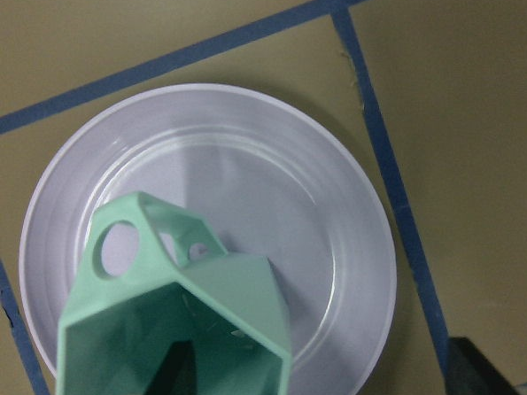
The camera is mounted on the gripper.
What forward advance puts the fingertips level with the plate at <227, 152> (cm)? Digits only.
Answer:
9.9
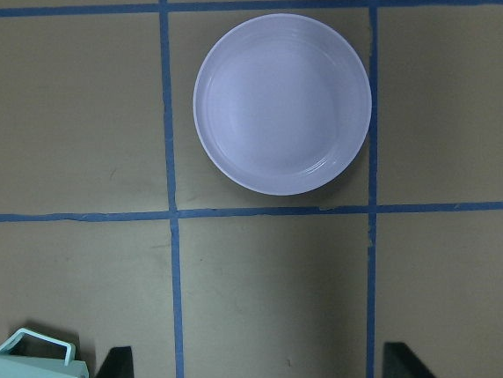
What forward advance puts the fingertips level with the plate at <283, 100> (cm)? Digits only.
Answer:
33.7
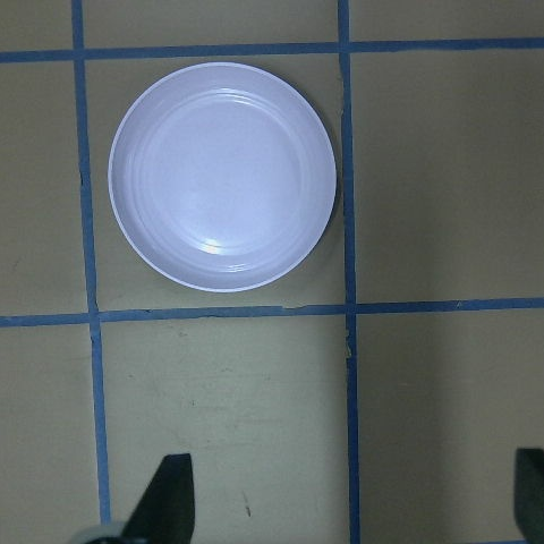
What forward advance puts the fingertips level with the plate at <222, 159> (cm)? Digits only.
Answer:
33.9
